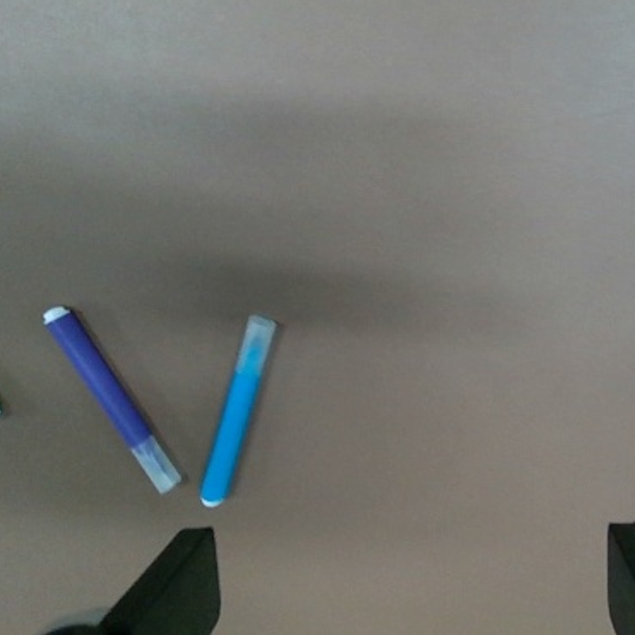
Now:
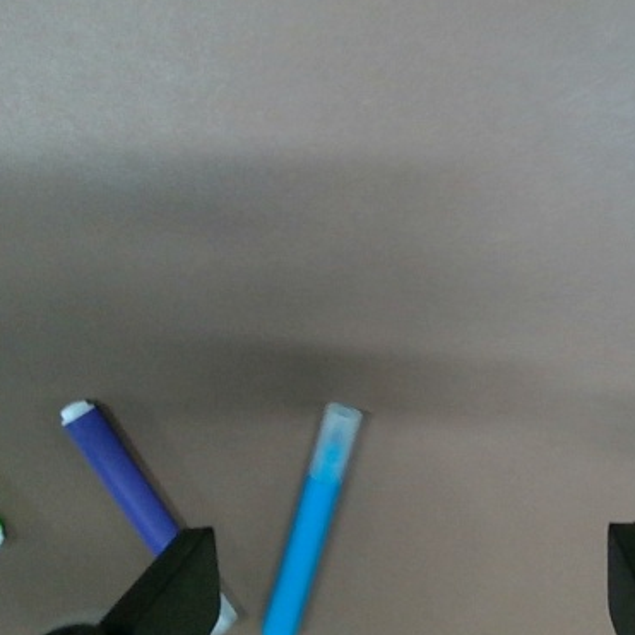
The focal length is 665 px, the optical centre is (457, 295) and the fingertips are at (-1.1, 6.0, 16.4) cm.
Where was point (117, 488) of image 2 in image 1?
[90, 379]
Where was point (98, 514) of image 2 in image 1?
[74, 397]
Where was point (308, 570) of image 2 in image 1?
[235, 444]
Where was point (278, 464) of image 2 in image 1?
[215, 360]
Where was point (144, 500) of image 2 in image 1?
[111, 390]
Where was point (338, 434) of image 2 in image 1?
[257, 339]
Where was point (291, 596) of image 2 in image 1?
[223, 464]
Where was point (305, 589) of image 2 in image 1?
[233, 458]
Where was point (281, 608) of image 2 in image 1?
[215, 473]
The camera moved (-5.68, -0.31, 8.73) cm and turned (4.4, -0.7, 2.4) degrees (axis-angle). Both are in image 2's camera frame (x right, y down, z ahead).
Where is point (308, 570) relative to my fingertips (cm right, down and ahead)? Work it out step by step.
In image 1: (235, 444)
Lens distortion: small
Corrected for the turn = (235, 444) rotated by (-4.4, 0.7, -2.4) degrees = (247, 507)
Parallax in y = 507 - 570 = -63 px
Pixels from centre = 507 - 295 = 212 px
Depth = (focal length * move down - pixels from centre * move ahead) / parallax = (665 * (-0.31) - 212 * 8.73) / (-63) = (-206.15 - 1850.76) / (-63) = -2056.91 / (-63) = 32.6 cm
Right of the camera ~ -7.4 cm
Down from the camera ~ 13.7 cm
From the fingertips = (right, down, depth) - fingertips = (-7.4, 13.7, 32.6) - (-1.1, 6.0, 16.4) = (-6.3, 7.7, 16.2) cm
Between the fingers? no
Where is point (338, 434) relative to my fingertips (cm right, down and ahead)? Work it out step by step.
In image 1: (257, 339)
Lens distortion: small
Corrected for the turn = (257, 339) rotated by (-4.4, 0.7, -2.4) degrees = (267, 399)
Parallax in x = 267 - 338 = -71 px
Pixels from centre = 267 - 457 = -190 px
Depth = (focal length * move right - pixels from centre * move ahead) / parallax = (665 * (-5.68) - (-190) * 8.73) / (-71) = (-3777.2 - (-1658.7)) / (-71) = -2118.5 / (-71) = 29.8 cm
Right of the camera = (x - centre x) * depth / focal length = (338 - 457) * 29.8 / 665 = -5.3 cm
Down from the camera = (y - centre y) * depth / focal length = (434 - 295) * 29.8 / 665 = 6.2 cm
From the fingertips = (right, down, depth) - fingertips = (-5.3, 6.2, 29.8) - (-1.1, 6.0, 16.4) = (-4.2, 0.2, 13.4) cm
Between the fingers? no
